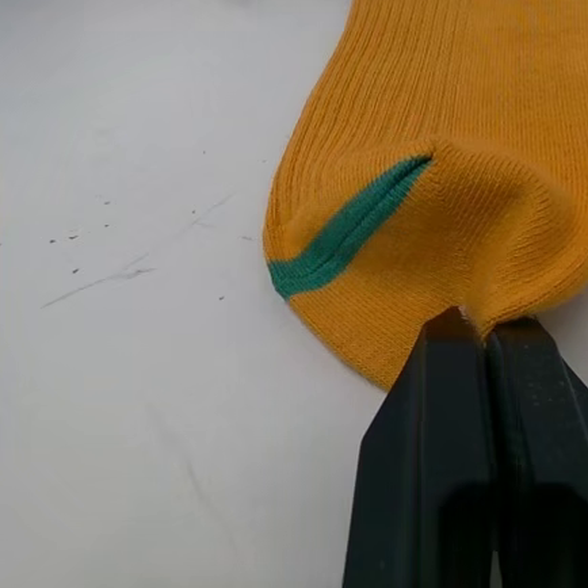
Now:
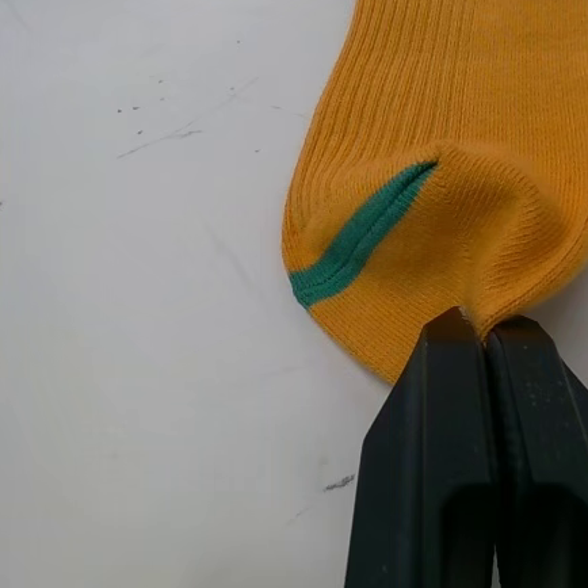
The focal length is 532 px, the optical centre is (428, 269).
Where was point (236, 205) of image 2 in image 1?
[189, 388]
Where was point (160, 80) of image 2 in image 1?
[102, 205]
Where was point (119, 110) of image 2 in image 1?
[49, 244]
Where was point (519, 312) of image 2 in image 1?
on the gripper
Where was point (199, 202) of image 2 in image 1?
[141, 382]
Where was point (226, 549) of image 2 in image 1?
out of view
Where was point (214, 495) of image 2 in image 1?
out of view
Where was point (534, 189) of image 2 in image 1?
moved
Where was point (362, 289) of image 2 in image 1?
moved
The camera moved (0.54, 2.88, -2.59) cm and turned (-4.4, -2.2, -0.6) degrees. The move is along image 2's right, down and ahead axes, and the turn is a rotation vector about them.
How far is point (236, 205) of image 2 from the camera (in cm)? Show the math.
Same point in image 1: (189, 388)
Lens distortion: small
With the camera's turn undone = (189, 388) rotated by (4.4, 2.2, 0.6) degrees = (215, 342)
Parallax in y = 342 - 205 = 137 px
Pixels from centre = 342 - 269 = 73 px
Depth = (focal length * move down - pixels from centre * move ahead) / parallax = (532 * 2.88 - 73 * (-2.59)) / 137 = (1532.16 - (-189.07)) / 137 = 1721.23 / 137 = 12.6 cm
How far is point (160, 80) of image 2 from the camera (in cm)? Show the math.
Same point in image 1: (102, 205)
Lens distortion: small
With the camera's turn undone = (102, 205) rotated by (4.4, 2.2, 0.6) degrees = (127, 162)
Parallax in y = 162 - 80 = 82 px
Pixels from centre = 162 - 269 = -107 px
Depth = (focal length * move down - pixels from centre * move ahead) / parallax = (532 * 2.88 - (-107) * (-2.59)) / 82 = (1532.16 - 277.13) / 82 = 1255.03 / 82 = 15.3 cm
